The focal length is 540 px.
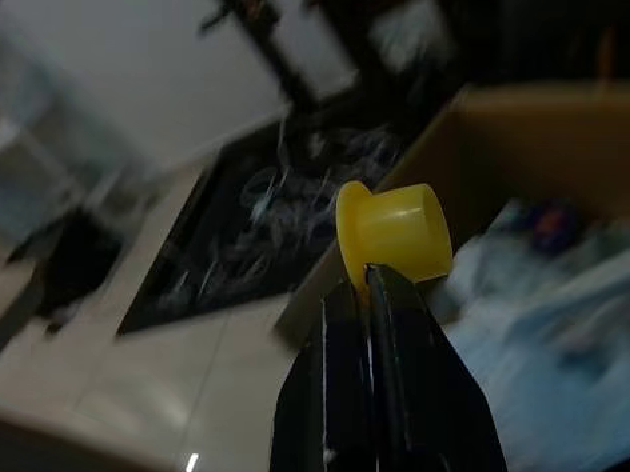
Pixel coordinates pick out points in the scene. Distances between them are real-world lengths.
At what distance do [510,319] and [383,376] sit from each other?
0.820 feet

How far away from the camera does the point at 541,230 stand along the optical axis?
0.488 m

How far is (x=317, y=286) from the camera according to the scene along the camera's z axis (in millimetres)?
450

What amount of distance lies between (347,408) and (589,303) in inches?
10.95

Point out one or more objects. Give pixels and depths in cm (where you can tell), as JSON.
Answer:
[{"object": "small yellow cap", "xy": [395, 230], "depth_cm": 12.0}, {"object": "box wall", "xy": [586, 131]}]

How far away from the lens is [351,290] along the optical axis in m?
0.103

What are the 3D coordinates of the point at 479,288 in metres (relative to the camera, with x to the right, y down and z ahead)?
(0.116, 0.038, 0.385)

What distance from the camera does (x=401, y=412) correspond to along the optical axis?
70 mm

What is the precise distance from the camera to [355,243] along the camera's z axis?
0.122m

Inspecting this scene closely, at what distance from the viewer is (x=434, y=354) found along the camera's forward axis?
81mm

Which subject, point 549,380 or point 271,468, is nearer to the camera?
point 271,468

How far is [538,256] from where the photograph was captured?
416 millimetres

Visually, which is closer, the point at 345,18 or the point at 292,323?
the point at 292,323

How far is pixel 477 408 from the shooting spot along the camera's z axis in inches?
3.00

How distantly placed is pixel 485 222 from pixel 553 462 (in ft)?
1.076

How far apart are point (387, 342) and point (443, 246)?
0.047m

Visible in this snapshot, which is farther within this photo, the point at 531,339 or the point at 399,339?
the point at 531,339

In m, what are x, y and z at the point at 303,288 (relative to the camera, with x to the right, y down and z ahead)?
(-0.009, 0.043, 0.443)
